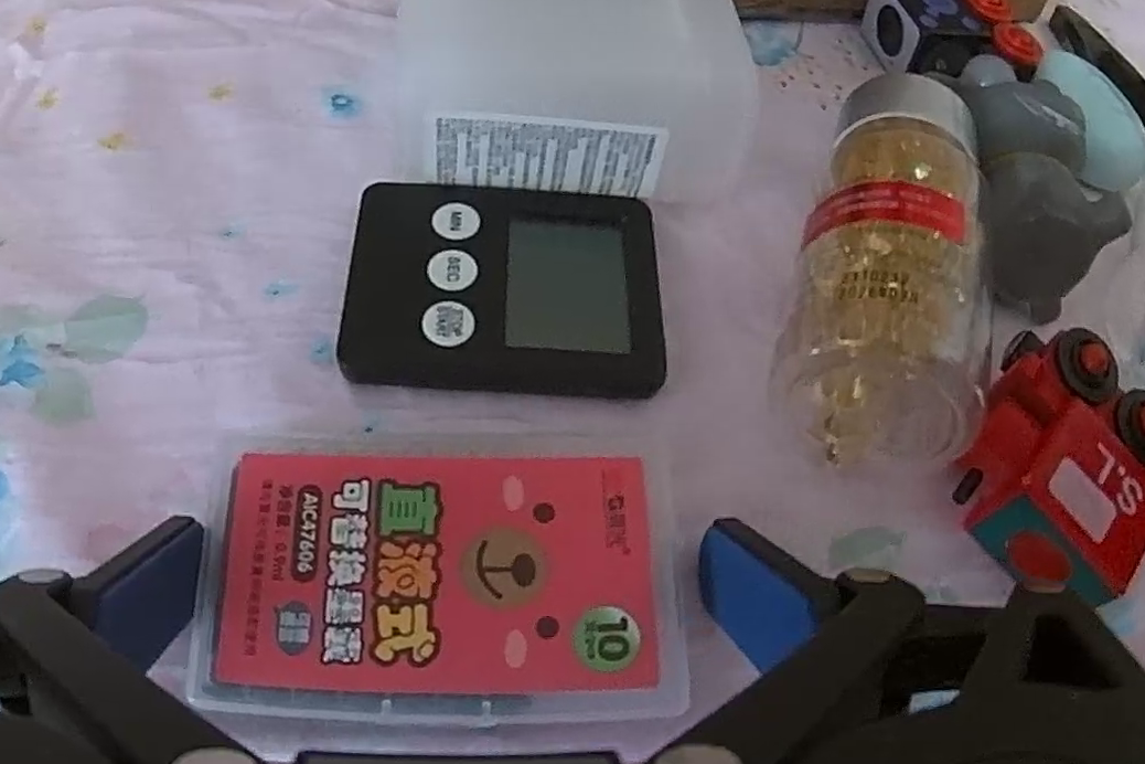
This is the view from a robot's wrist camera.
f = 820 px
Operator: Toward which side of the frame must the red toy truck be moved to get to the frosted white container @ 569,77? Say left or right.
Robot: Left
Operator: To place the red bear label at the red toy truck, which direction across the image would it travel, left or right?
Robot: Right
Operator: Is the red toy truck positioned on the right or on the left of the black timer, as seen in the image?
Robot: Right
